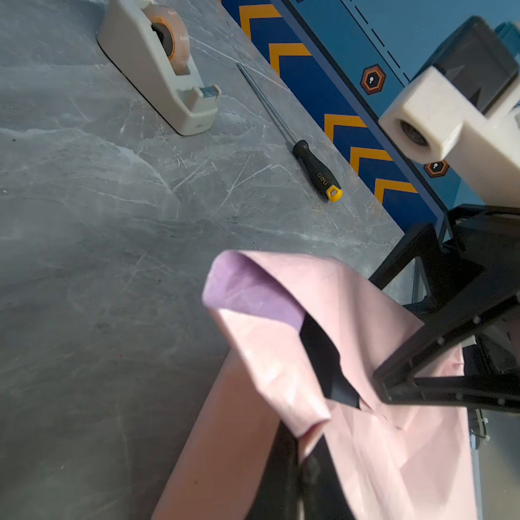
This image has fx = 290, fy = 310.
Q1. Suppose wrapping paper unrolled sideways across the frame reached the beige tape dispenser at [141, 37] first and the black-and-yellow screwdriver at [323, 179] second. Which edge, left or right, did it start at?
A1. left

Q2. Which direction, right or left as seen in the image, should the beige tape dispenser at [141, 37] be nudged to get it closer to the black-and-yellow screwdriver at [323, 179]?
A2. right

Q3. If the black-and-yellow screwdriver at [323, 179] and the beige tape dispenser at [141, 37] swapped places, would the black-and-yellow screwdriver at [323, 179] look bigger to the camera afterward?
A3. yes

